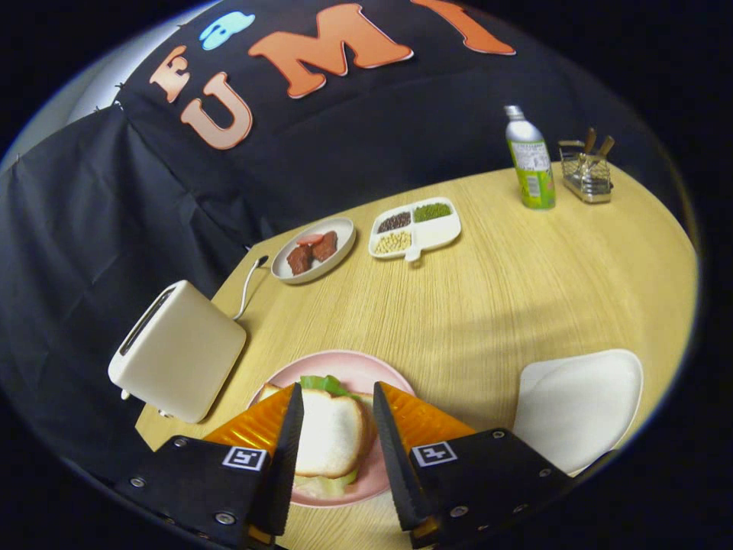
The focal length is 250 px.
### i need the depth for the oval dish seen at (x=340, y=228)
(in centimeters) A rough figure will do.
approximately 56 cm

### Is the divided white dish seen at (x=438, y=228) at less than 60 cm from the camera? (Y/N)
Y

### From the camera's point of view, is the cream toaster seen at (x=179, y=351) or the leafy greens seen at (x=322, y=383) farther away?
the cream toaster

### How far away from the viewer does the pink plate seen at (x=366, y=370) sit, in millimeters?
approximately 234 mm

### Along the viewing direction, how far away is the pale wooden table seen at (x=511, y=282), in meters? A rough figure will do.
approximately 0.27 m

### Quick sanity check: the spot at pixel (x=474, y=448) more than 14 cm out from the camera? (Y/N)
N

